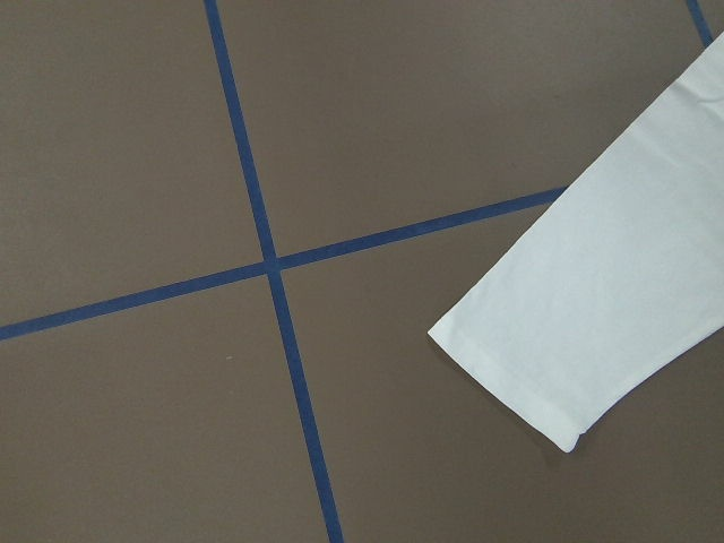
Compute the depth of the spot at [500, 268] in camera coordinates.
40.3 centimetres
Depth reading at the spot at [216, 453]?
37.6 centimetres
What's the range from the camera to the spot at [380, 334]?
39.3 centimetres
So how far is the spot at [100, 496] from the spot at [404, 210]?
30.2 centimetres
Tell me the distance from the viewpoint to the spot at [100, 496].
36.9 centimetres
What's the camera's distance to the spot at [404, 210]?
41.0 centimetres
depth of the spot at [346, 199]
41.1 centimetres
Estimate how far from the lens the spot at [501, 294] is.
39.9 centimetres
